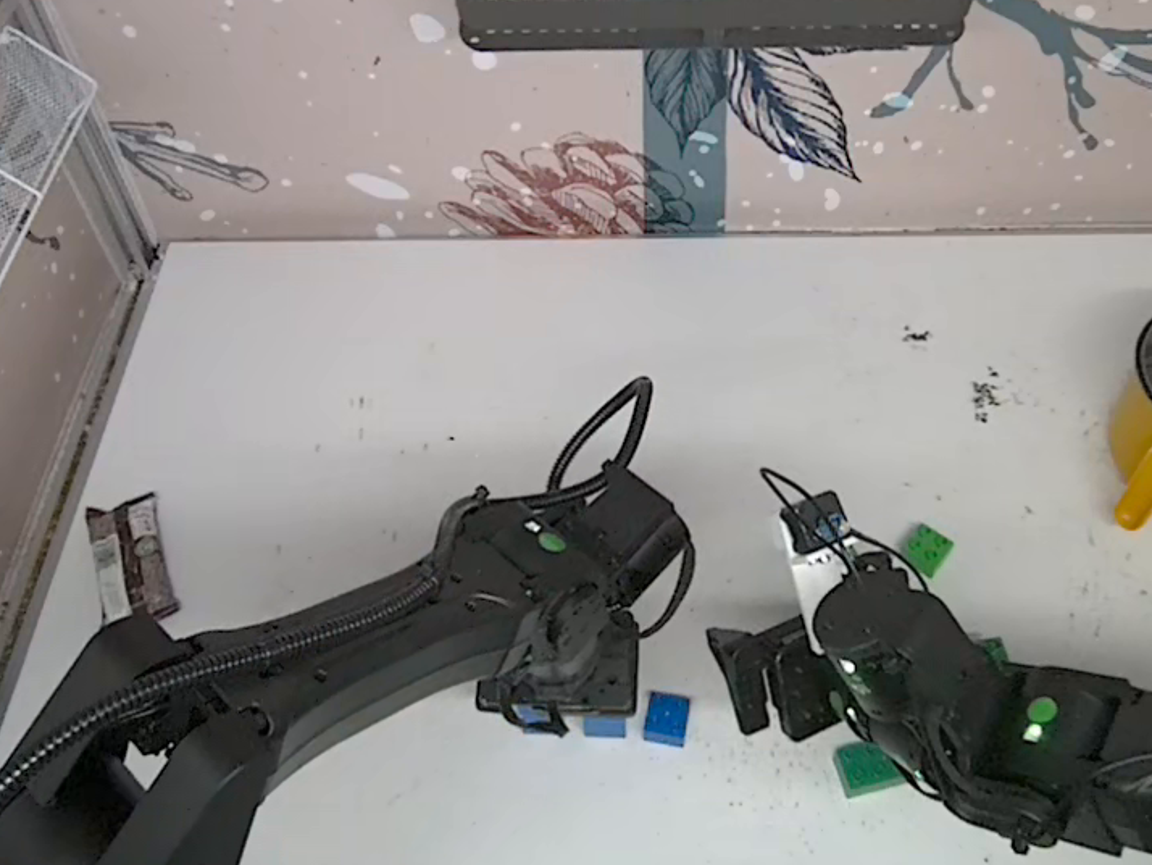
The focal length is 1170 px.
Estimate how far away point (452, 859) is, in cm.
84.2
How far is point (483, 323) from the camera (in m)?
1.17
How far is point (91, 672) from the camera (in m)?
0.47
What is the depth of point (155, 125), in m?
1.17
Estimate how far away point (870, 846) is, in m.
0.85
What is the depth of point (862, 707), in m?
0.64
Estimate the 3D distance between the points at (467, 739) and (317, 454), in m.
0.31
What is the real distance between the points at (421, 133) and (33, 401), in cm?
47.0
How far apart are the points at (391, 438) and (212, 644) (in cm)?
58.7
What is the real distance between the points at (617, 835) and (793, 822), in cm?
13.0
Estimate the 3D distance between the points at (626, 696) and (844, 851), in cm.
21.7
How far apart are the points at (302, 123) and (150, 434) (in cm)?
33.2
